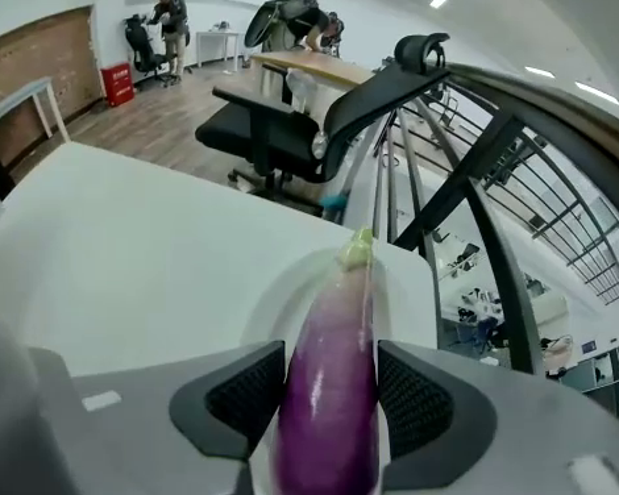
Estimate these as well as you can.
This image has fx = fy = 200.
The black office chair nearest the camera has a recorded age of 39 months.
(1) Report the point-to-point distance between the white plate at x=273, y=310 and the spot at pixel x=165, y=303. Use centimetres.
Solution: ~7.7 cm.
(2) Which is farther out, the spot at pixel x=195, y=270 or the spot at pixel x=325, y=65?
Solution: The spot at pixel x=325, y=65.
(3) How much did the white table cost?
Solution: The price of the white table cannot be determined from the photo.
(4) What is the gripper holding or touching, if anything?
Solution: A purple eggplant
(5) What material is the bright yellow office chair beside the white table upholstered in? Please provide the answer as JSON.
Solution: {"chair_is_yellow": false, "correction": "The office chair beside the white table is black, not yellow.", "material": null}
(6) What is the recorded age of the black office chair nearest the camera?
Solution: The recorded age of that chair is 39 months.
